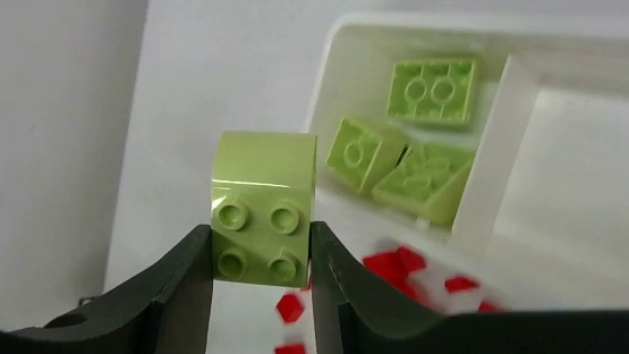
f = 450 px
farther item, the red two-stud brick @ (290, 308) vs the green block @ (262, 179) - the red two-stud brick
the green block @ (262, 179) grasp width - 3.2 centimetres
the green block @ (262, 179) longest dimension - 4.9 centimetres
